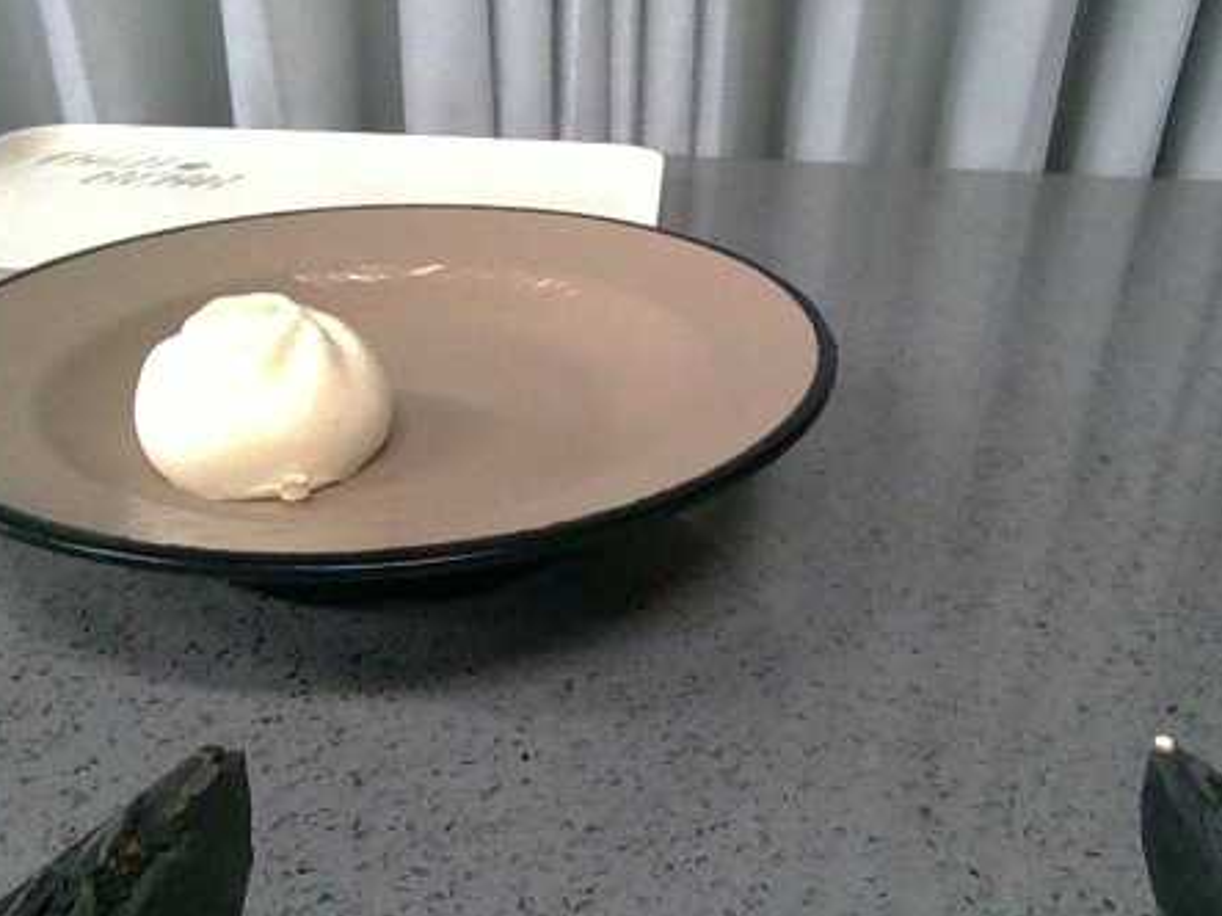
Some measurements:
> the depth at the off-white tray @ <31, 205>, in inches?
About 22.0 inches
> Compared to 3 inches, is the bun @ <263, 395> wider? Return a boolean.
False
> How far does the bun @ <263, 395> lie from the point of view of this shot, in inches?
About 9.1 inches
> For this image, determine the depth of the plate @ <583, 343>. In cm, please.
About 31.8 centimeters
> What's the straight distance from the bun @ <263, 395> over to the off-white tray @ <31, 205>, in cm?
About 41.6 centimeters
